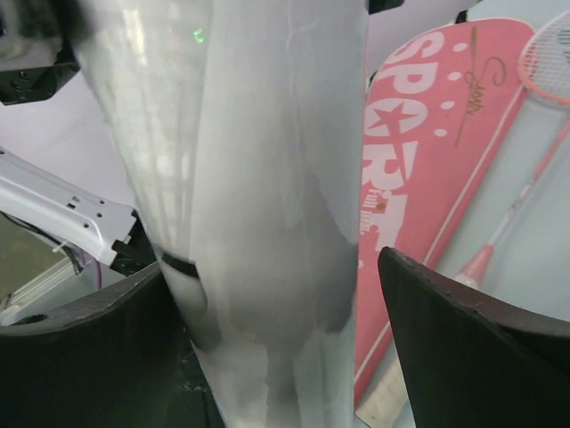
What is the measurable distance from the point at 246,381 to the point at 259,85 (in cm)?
9.3

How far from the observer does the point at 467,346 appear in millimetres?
79

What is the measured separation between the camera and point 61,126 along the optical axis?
1.971ft

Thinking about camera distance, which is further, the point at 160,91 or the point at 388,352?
the point at 388,352

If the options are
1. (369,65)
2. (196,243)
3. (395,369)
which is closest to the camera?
(196,243)

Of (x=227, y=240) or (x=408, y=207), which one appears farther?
(x=408, y=207)

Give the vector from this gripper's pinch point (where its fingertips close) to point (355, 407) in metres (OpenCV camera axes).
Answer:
(0.062, 0.157, 0.166)

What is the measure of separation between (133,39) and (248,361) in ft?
0.298

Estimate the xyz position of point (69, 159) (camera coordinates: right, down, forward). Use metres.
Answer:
(-0.407, -0.106, 0.641)

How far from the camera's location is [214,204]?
75mm

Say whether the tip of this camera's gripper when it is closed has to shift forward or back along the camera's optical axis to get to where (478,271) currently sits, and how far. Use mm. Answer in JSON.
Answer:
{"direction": "forward", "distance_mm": 183}

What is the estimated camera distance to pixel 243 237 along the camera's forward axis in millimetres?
80

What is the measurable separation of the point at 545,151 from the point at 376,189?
197 mm

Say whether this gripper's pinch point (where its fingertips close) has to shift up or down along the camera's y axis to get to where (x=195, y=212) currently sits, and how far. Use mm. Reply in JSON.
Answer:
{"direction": "up", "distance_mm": 18}

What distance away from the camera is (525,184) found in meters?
0.386

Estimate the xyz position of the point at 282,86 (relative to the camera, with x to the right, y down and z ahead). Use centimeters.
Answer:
(-0.1, -2.5, 6.6)

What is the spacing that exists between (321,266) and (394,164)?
412 millimetres

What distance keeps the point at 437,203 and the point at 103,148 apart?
1.940 feet

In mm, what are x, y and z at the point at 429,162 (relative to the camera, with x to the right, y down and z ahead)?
(182, -69, 449)

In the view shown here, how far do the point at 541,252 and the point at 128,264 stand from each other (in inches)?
17.20

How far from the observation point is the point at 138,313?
0.096m

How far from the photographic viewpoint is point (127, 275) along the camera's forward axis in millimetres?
414

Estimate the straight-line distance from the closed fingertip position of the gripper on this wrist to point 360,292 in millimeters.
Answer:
258

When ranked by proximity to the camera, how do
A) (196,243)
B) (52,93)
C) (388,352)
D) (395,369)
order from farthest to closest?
(388,352) → (395,369) → (52,93) → (196,243)

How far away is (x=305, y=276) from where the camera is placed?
94mm

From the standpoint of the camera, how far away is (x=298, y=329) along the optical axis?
0.341ft
